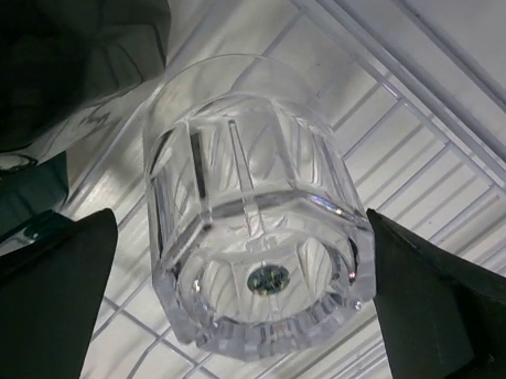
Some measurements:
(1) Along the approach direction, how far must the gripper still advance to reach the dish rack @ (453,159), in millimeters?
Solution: 64 millimeters
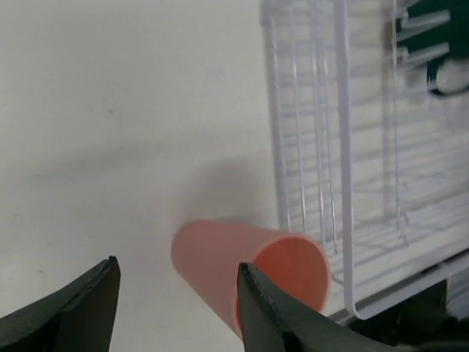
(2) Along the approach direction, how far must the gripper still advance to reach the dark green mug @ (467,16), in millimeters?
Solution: 301 millimeters
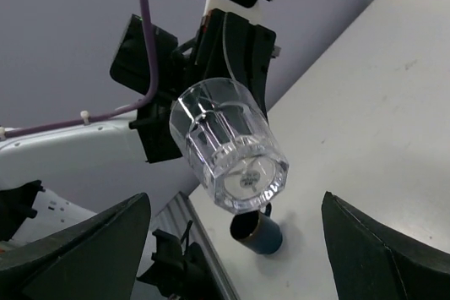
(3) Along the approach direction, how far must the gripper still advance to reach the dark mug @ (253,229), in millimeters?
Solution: 195 millimeters
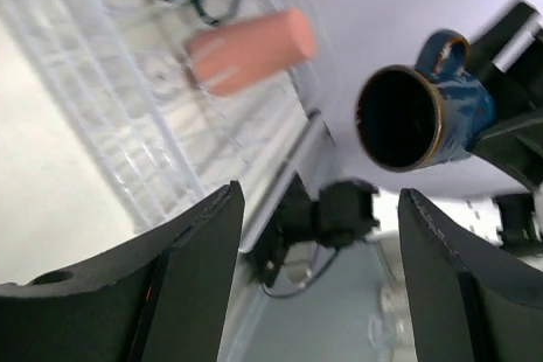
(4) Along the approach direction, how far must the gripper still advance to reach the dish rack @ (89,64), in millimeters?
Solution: 245 millimeters
